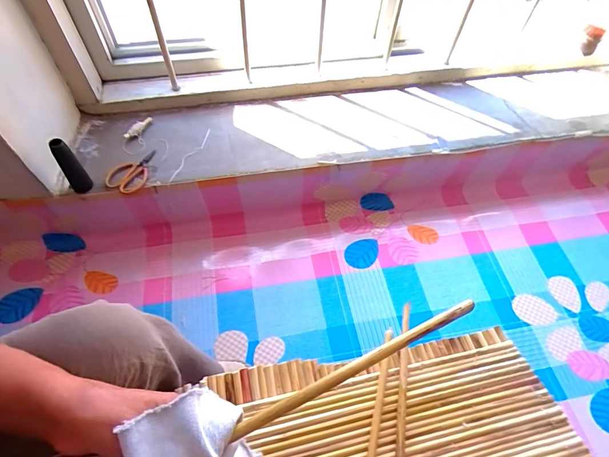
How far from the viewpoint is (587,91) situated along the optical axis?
0.929 metres

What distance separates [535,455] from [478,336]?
136mm

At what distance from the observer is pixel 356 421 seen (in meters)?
0.424

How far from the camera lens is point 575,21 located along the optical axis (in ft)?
2.922

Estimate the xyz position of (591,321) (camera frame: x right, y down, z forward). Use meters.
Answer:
(0.589, 0.191, 0.761)

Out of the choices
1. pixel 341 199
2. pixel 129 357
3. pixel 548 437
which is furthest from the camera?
pixel 341 199

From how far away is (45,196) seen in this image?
0.723 meters

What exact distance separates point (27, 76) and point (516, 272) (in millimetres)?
1060

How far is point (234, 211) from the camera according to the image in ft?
2.804

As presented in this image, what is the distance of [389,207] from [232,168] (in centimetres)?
39.6

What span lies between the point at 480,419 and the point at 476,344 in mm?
91

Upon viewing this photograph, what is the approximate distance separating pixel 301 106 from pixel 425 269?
1.593ft

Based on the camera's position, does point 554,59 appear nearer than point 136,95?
No

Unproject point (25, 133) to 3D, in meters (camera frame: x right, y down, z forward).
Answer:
(-0.478, -0.162, 0.637)

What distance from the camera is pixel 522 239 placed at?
853 mm

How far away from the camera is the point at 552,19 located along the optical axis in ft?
2.900

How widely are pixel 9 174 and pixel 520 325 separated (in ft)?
3.338

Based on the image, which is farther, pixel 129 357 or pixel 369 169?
pixel 369 169

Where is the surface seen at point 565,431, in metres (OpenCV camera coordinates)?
(0.299, 0.232, 0.424)

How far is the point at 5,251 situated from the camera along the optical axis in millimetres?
808

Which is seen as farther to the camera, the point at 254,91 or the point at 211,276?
the point at 254,91

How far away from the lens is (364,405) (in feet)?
1.420

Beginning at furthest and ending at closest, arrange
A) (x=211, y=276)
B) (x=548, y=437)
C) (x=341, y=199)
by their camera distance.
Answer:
1. (x=341, y=199)
2. (x=211, y=276)
3. (x=548, y=437)
